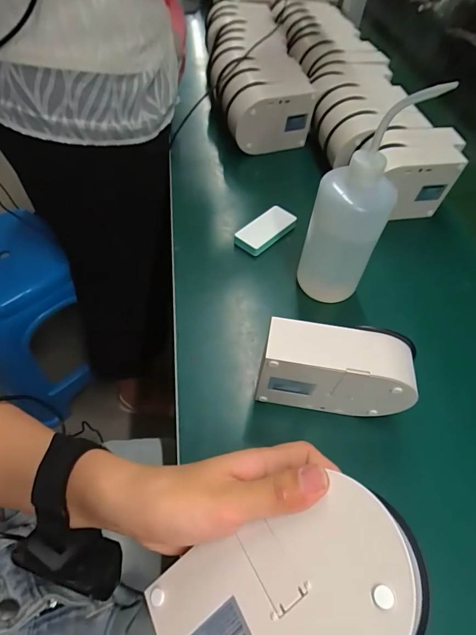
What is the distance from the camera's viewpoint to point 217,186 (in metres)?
0.60

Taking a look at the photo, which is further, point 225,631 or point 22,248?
point 22,248

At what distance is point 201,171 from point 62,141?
0.21m

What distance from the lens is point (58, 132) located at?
0.52 meters

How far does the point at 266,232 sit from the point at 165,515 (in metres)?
0.38

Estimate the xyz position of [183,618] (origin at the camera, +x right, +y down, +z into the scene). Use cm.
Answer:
(-2.9, 16.2, 19.8)

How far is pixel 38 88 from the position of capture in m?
0.48

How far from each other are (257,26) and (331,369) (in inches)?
29.36

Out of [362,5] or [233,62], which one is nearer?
[233,62]

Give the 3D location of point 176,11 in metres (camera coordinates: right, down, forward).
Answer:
(-0.100, -0.496, 0.596)

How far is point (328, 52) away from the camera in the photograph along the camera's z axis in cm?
67.4

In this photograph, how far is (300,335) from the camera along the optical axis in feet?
1.01

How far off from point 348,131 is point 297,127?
102 millimetres

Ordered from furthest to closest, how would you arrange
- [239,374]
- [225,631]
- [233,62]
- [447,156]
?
1. [233,62]
2. [447,156]
3. [239,374]
4. [225,631]

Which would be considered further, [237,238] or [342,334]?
[237,238]

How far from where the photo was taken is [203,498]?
0.20 m

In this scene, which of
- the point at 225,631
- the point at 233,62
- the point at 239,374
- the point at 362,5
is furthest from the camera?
the point at 362,5

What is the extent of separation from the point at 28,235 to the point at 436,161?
843 mm

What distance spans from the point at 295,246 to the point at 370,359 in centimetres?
25.8

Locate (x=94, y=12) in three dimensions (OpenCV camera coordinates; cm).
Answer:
(-17.7, -37.6, 45.3)

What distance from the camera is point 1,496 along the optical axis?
270 mm

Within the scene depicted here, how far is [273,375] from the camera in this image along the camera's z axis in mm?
321

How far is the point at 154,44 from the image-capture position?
53.0 cm
